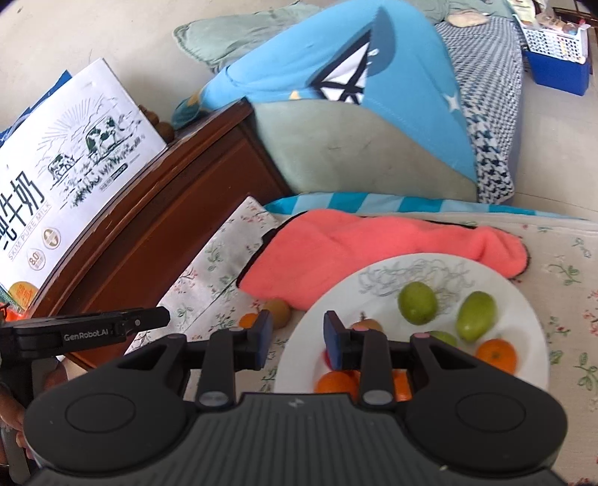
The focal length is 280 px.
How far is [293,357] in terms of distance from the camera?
220mm

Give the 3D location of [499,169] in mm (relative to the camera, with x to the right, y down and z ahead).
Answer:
(298, -119, 312)

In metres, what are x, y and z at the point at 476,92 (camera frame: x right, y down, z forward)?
(0.308, -0.269, 0.338)

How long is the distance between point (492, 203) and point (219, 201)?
435 millimetres

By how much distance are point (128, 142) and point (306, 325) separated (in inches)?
14.08

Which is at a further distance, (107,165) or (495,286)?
(107,165)

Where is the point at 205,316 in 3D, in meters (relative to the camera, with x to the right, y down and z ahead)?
(-0.119, 0.086, 0.349)

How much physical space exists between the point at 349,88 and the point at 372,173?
12.1cm

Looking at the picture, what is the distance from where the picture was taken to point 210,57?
21.36 inches

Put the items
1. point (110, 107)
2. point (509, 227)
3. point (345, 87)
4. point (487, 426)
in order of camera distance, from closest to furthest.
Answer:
point (487, 426) → point (509, 227) → point (345, 87) → point (110, 107)

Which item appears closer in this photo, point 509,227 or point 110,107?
point 509,227

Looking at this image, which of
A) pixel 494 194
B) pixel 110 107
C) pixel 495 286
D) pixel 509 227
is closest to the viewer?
pixel 495 286

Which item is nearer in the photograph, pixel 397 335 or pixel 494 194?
pixel 397 335

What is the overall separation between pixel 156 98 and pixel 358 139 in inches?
24.61

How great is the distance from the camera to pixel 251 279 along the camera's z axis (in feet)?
0.997

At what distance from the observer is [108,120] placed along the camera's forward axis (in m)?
0.308

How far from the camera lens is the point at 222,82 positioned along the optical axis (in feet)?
1.268

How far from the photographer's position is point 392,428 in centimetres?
4.6

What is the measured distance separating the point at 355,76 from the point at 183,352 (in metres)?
0.284

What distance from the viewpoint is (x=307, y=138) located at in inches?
14.60

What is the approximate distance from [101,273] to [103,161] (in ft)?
0.529

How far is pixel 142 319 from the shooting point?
0.200 metres

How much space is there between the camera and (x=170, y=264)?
0.374 metres
